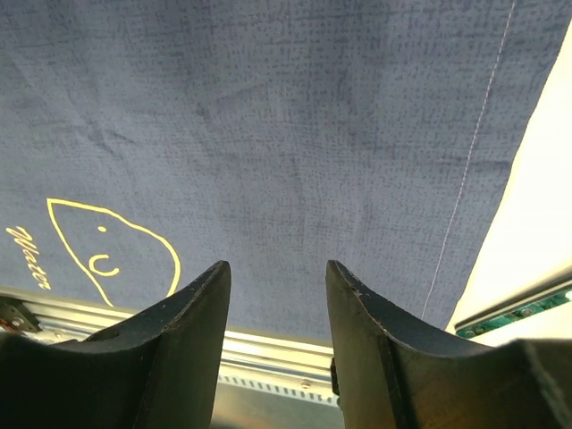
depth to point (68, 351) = 0.04 meters
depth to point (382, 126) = 0.18 meters
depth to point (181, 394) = 0.08 meters
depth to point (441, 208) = 0.20 meters
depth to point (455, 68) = 0.15 meters
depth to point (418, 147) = 0.18 meters
